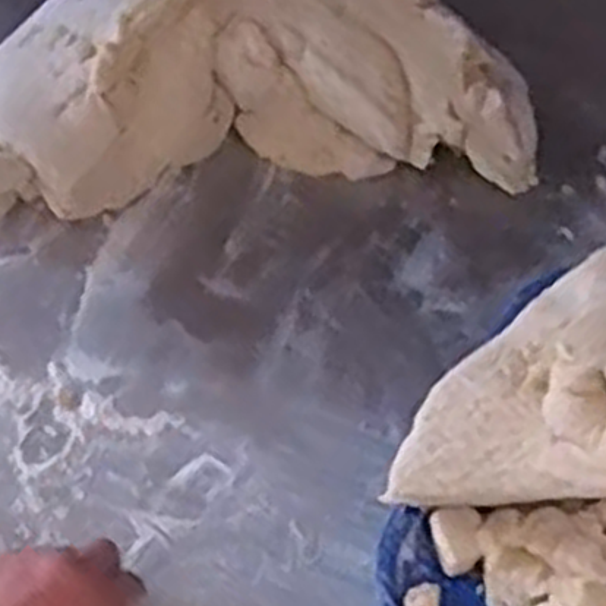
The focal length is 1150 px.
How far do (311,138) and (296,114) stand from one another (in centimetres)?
1.9

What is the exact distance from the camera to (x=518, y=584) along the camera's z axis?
0.562 metres

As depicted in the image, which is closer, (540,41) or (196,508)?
(196,508)

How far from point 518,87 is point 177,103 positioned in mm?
229

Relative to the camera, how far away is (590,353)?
49.0cm

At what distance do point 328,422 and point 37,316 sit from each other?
0.202m

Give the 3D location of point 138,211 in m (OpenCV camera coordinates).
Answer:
(-0.113, -0.063, 0.782)

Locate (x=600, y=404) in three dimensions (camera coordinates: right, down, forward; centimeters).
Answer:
(12.4, 4.3, 49.0)

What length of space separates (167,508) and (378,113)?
0.295 meters

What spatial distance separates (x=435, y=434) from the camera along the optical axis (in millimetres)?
527

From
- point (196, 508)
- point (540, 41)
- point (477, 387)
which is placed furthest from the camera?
point (540, 41)

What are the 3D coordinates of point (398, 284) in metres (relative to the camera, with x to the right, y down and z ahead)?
(0.063, -0.012, 0.766)

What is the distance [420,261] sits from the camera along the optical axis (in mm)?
772

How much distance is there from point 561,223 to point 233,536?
304 mm

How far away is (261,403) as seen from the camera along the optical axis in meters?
0.723

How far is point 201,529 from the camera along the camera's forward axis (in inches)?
27.12

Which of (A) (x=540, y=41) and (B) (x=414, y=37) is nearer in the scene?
(B) (x=414, y=37)

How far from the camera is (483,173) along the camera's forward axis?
0.788 m

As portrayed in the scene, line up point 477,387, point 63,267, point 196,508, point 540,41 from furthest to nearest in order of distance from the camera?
point 540,41 > point 63,267 > point 196,508 > point 477,387

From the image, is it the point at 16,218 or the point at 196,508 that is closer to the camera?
the point at 196,508

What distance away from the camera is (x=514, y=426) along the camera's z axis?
1.692 feet

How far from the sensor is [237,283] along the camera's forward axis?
2.496 feet

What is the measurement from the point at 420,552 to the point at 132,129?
34.0cm
